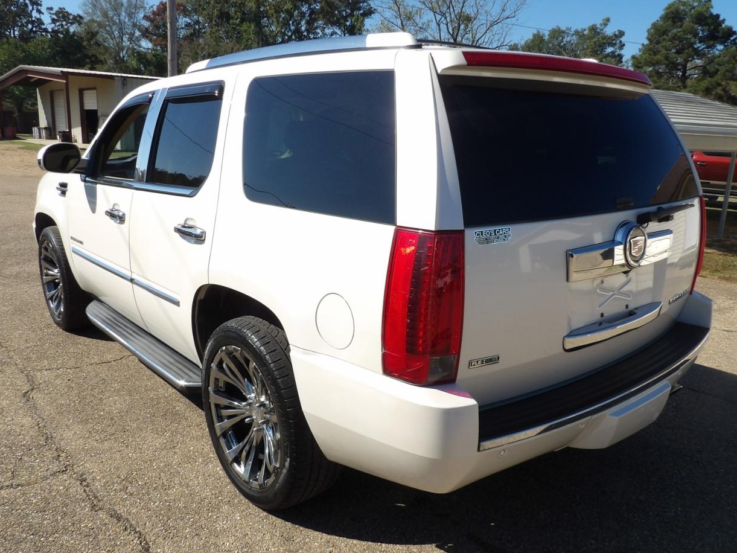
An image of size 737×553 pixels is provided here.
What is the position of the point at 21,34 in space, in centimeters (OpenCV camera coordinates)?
(-4083, -2842, 7499)

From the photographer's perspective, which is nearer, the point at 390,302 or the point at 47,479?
the point at 390,302

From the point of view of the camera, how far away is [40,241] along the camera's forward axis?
17.5 feet

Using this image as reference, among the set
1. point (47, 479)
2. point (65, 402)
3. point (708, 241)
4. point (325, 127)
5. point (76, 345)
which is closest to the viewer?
point (325, 127)

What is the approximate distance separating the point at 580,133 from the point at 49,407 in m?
3.42

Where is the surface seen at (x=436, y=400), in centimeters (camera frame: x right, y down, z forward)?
(23, 41, 209)

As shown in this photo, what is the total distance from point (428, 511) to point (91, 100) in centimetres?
3146

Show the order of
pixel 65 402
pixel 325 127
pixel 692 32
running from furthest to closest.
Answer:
pixel 692 32 > pixel 65 402 > pixel 325 127

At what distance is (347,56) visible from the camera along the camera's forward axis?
255cm

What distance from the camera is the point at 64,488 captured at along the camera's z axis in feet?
9.95

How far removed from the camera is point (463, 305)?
2129 millimetres

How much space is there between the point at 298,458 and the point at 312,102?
4.88ft

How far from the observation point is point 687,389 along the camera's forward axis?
4.36 m

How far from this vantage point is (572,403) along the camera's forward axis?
7.97ft

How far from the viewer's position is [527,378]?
7.87 ft

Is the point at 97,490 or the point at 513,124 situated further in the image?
the point at 97,490

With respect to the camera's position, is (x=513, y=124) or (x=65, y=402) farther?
(x=65, y=402)

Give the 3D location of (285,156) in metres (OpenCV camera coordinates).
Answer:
(-0.36, -0.52, 2.77)

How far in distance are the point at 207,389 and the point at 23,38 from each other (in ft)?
286

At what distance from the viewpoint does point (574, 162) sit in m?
2.53

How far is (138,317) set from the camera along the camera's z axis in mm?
3956

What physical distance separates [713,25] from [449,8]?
3536 centimetres

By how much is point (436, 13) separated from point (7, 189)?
22.9 m
